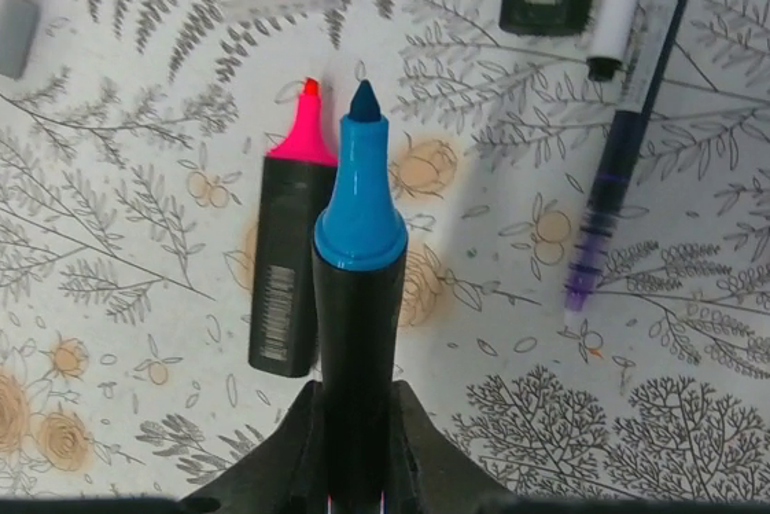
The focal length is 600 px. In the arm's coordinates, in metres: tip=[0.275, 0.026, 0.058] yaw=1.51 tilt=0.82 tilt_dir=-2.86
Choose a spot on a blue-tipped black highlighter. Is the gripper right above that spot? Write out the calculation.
Blue-tipped black highlighter: pixel (360, 231)
Spot straight below the gripper: (415, 356)
Error right in the image ≈ 0.017 m (measured parallel to the ground, though from here the point appears left of the landing spot)
Error up in the image ≈ 0.038 m
Image right, in the arm's axes = (cos(yaw), sin(yaw)) = (cos(1.51), sin(1.51)) = (0.061, 0.998)
Image up, in the arm's axes = (-sin(yaw), cos(yaw)) = (-0.998, 0.061)
Move = error right · image right + error up · image up = 0.017 · (0.061, 0.998) + 0.038 · (-0.998, 0.061) = (-0.037, 0.019) m
New position = tip + move = (0.275, 0.026) + (-0.037, 0.019) = (0.238, 0.045) m
Distance to move = √((-0.037)² + 0.019²) = 0.042 m
Lined up (within 0.02 m)? 0.042 ≥ 0.02, so no
